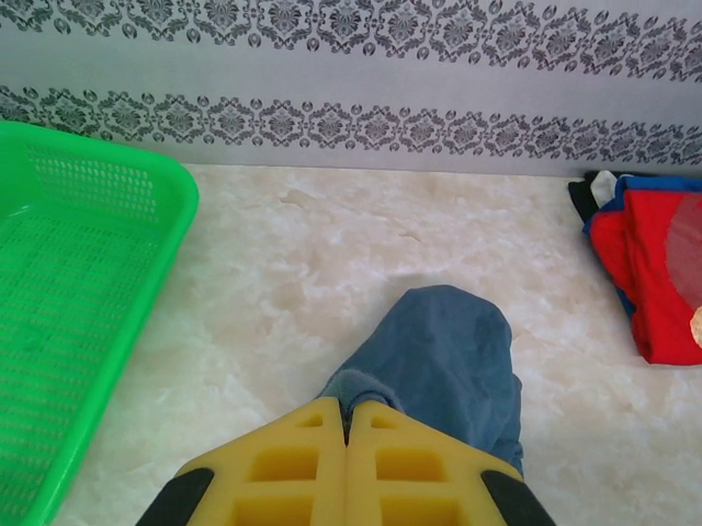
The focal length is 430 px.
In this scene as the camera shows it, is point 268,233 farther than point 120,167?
Yes

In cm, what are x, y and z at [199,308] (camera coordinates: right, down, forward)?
(-15.5, 4.5, 46.2)

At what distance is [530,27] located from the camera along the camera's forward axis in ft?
1.48

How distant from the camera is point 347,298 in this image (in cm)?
49.3

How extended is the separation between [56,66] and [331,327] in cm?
39.3

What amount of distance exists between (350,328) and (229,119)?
0.938ft

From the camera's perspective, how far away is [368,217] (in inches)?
21.98

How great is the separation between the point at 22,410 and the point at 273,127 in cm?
39.1

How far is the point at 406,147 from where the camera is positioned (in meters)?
0.58

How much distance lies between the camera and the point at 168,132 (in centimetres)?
52.2

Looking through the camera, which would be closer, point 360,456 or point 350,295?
point 360,456

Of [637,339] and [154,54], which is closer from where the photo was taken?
[154,54]

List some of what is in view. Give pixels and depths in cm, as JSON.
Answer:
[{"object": "blue tee", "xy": [452, 351], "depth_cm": 41.1}]

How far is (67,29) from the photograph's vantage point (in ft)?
1.34

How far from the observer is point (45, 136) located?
0.43 metres

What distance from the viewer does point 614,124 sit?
573 mm

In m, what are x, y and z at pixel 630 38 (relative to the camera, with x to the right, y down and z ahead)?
(0.316, -0.251, 0.470)

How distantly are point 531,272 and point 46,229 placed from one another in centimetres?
57.9
